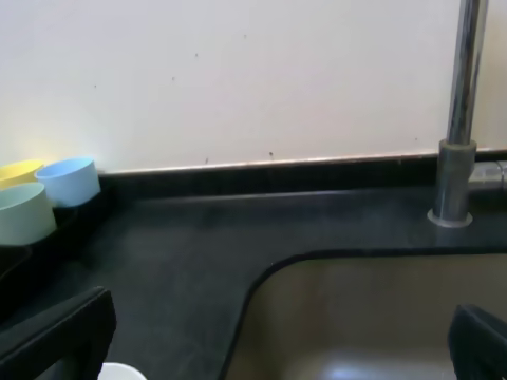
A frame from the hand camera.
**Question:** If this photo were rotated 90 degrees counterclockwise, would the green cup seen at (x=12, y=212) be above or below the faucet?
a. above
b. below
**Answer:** b.

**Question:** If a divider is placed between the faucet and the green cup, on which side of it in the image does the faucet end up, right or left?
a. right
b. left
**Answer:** a.

